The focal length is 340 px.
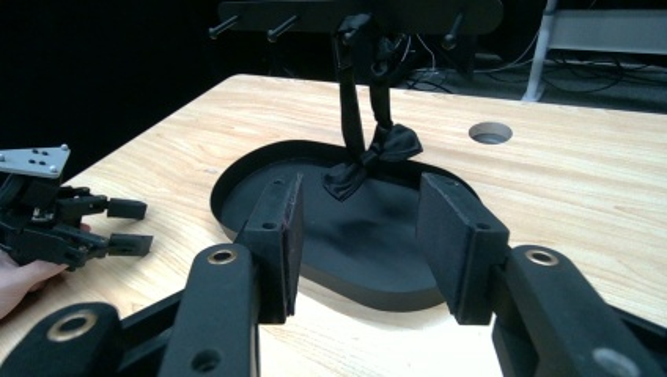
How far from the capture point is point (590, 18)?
1.28 m

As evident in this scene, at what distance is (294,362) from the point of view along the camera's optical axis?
0.840ft

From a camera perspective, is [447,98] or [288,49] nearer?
[447,98]

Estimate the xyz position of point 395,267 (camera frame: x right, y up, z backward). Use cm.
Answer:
(5.5, -7.0, -29.8)

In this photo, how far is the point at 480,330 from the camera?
0.25 meters

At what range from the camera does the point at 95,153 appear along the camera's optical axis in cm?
109.3

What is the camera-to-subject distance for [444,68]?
191.8 centimetres

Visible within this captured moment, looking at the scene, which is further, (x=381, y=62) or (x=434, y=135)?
(x=434, y=135)

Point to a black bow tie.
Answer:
(375,161)

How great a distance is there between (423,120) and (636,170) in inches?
9.16

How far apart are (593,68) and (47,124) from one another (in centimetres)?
226.7

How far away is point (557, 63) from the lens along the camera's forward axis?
176.0 cm

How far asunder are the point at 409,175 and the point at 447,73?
175.4 cm

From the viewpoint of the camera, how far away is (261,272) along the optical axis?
75 mm

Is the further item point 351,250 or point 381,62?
point 351,250

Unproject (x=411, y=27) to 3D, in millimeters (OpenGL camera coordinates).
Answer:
(57, 118, -250)

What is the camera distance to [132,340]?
0.204ft

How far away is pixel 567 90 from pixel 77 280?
6.307 ft
